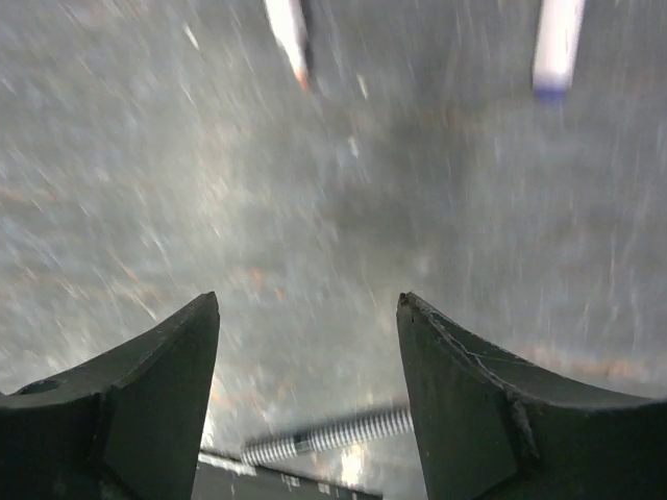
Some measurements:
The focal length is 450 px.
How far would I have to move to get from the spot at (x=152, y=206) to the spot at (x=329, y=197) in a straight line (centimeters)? Around 9 centimeters, point to point.
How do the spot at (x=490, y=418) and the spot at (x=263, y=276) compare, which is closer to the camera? The spot at (x=490, y=418), it seems.
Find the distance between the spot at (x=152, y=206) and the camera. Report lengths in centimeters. Approximately 21 centimeters.
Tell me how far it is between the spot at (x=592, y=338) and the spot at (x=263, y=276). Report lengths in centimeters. Somewhere around 16 centimeters.
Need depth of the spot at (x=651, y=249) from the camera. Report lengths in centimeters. That's 19 centimeters.
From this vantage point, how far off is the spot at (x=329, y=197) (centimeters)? Estimated at 20 centimeters.
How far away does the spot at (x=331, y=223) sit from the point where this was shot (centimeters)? I'd estimate 20 centimeters.
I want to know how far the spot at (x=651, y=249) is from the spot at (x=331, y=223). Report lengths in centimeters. Approximately 13 centimeters.
